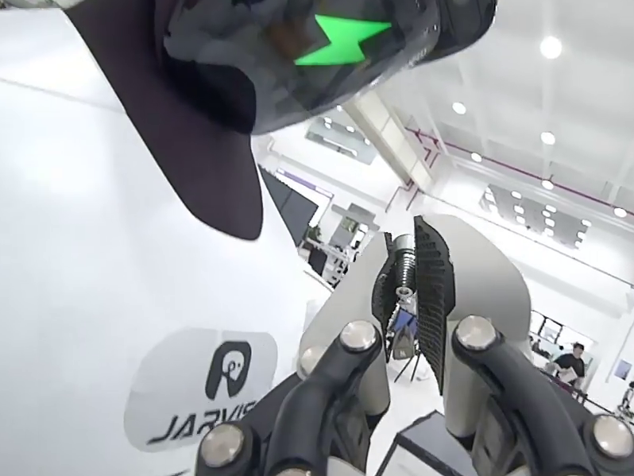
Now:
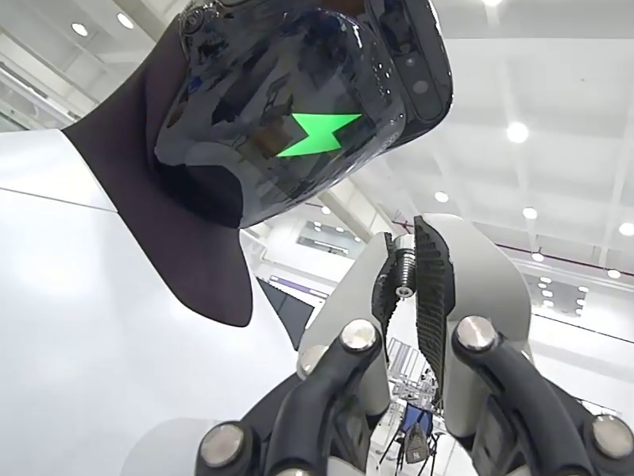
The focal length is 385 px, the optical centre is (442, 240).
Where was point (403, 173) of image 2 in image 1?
[423, 79]
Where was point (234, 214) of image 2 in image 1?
[247, 120]
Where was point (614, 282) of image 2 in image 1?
[618, 220]
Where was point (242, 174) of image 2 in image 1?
[257, 78]
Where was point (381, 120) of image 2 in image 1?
[412, 29]
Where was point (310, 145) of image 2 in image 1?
[332, 54]
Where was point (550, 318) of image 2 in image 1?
[548, 246]
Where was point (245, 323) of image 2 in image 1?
[255, 236]
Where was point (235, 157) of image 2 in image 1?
[250, 60]
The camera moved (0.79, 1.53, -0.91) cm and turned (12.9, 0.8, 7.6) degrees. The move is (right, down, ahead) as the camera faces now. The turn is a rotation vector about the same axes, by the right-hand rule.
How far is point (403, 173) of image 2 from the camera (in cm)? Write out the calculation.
Same point in image 1: (423, 79)
Lens distortion: small
With the camera's turn undone = (423, 79) rotated by (-12.9, -0.8, -7.6) degrees = (405, 177)
Disparity in y = 177 - 173 = 4 px, too small to triangulate
Estimated depth ≈ 804.4 cm
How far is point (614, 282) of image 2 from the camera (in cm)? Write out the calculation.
Same point in image 1: (618, 220)
Lens distortion: small
With the camera's turn undone = (618, 220) rotated by (-12.9, -0.8, -7.6) degrees = (614, 284)
Disparity in y = 284 - 282 = 2 px, too small to triangulate
Estimated depth ≈ 858.6 cm
